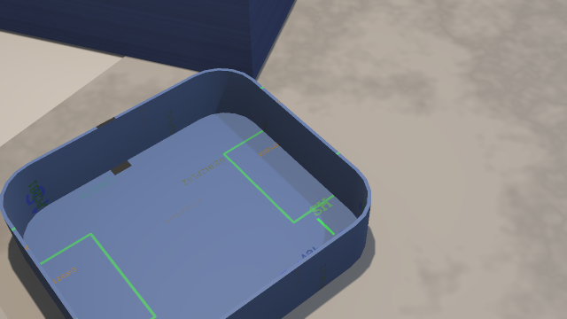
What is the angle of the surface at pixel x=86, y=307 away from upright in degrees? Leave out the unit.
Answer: 90
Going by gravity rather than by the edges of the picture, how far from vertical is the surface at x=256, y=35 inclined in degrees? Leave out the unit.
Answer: 0
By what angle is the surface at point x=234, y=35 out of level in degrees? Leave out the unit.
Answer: 90
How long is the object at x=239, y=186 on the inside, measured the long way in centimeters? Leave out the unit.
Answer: 14.3
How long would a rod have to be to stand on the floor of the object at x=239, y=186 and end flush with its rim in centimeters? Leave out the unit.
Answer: 3.3
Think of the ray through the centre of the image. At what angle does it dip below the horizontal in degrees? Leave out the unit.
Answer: 50
